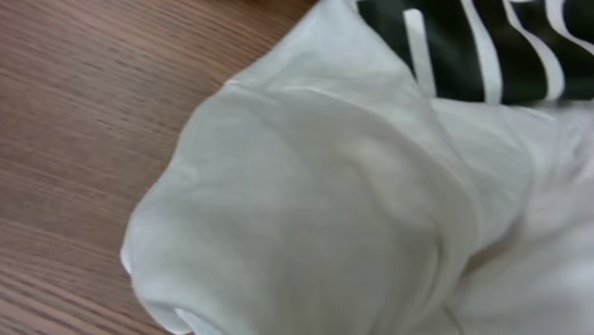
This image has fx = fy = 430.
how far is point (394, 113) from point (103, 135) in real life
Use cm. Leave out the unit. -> 14.3
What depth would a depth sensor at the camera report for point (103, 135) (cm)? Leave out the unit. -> 22.0
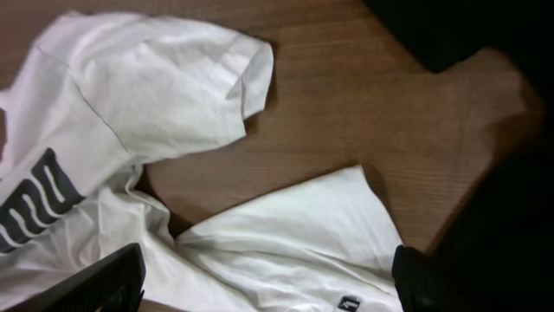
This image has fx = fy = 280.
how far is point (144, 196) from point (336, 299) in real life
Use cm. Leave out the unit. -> 22.3
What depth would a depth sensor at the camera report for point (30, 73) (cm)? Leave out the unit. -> 29.7
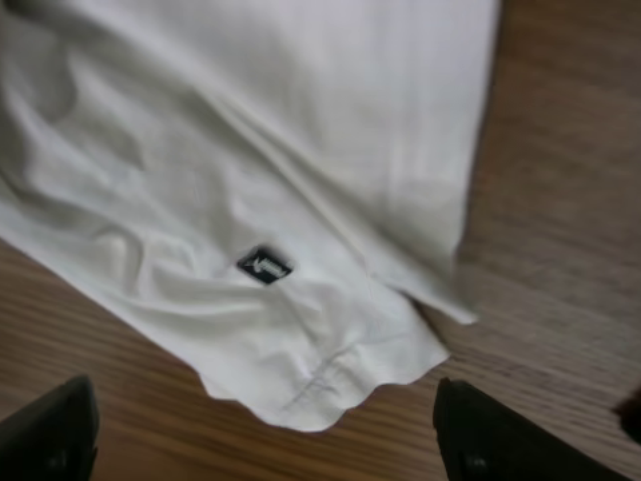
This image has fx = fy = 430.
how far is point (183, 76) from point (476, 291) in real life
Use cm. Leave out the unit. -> 12.5
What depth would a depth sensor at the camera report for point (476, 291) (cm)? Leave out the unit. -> 16.3
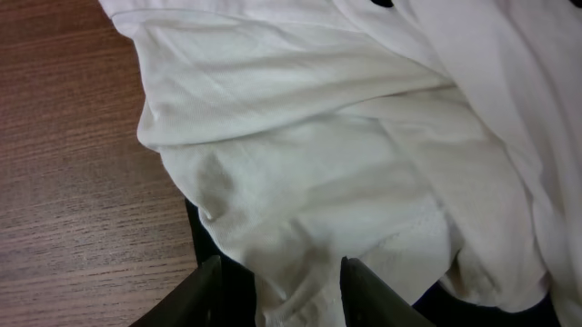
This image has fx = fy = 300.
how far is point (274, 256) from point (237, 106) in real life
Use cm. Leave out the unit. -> 6.0
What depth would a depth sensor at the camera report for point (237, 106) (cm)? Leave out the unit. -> 12.0
